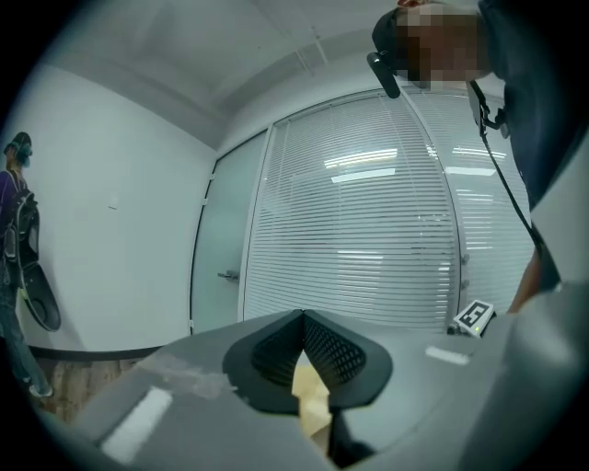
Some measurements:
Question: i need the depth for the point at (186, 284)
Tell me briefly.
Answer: Around 46.6 in.

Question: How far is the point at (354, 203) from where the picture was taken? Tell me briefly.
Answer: The point at (354, 203) sits about 23.5 in away.

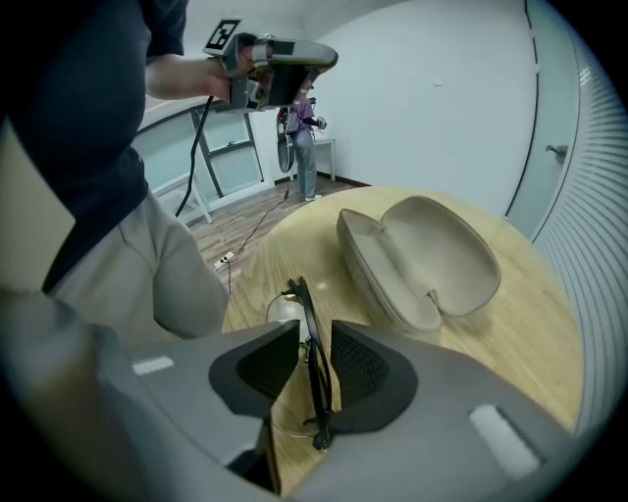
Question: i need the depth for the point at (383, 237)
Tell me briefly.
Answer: Around 7.5 in.

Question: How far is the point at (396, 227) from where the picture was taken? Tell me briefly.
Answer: The point at (396, 227) sits about 7.5 in away.

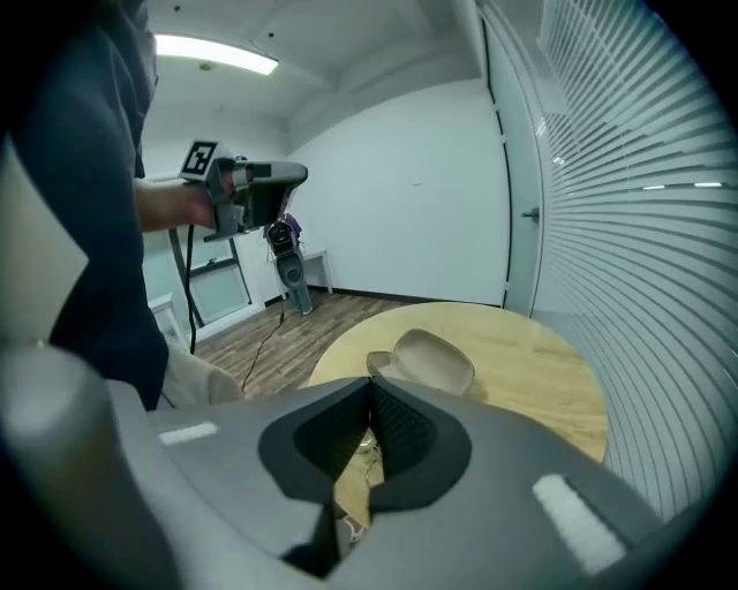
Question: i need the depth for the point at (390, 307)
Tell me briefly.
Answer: Around 86.2 in.

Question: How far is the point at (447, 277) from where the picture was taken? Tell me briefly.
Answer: The point at (447, 277) sits about 70.2 in away.

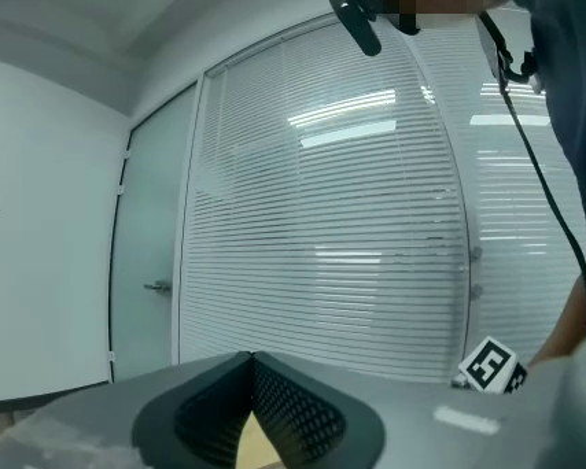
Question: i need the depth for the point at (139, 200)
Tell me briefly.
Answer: Around 42.9 in.

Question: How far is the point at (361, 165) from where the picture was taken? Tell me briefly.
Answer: The point at (361, 165) sits about 25.5 in away.

